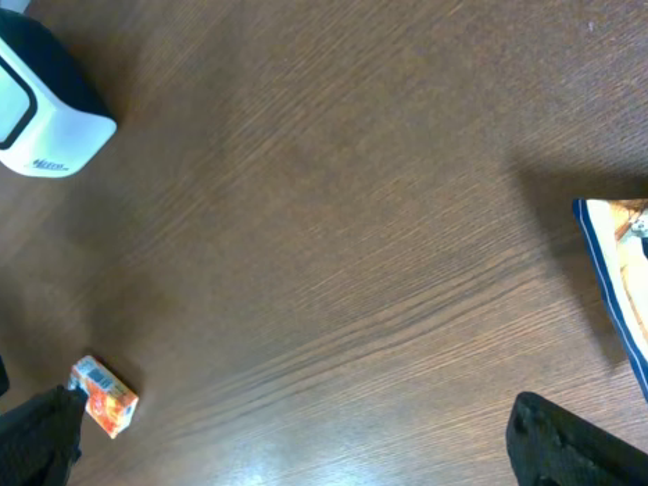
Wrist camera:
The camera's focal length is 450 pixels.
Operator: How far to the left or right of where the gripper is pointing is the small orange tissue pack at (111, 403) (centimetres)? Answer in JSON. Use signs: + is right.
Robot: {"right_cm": -18}
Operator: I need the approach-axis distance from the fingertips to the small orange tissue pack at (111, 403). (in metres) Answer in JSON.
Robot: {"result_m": 0.28}
